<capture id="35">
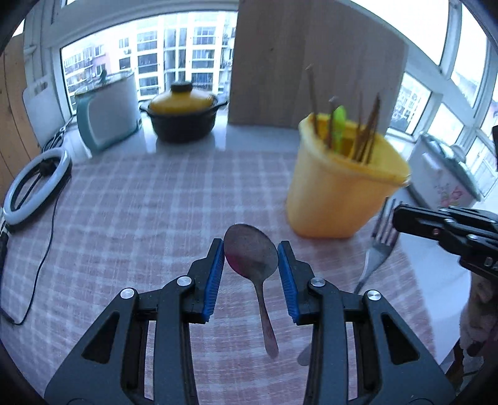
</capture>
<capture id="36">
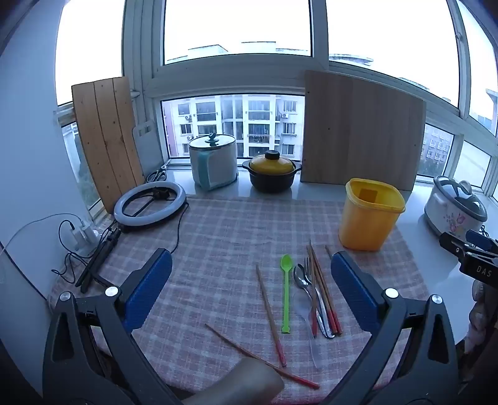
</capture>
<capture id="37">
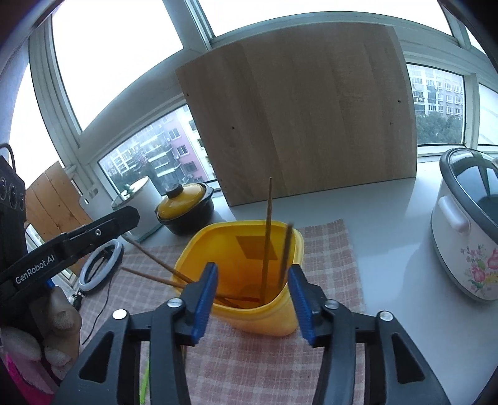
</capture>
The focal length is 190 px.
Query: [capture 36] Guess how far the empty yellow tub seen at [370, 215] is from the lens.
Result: approximately 34.9cm
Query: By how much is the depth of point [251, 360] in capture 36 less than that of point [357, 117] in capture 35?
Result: 25.4cm
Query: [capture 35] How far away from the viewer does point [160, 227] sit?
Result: approximately 23.1cm
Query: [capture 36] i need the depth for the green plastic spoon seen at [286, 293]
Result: approximately 32.8cm
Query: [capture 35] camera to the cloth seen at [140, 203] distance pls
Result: approximately 25.2cm
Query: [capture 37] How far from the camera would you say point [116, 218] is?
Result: approximately 12.0cm
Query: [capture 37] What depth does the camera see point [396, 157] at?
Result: approximately 35.9cm
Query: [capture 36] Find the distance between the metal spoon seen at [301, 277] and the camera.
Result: approximately 36.0cm
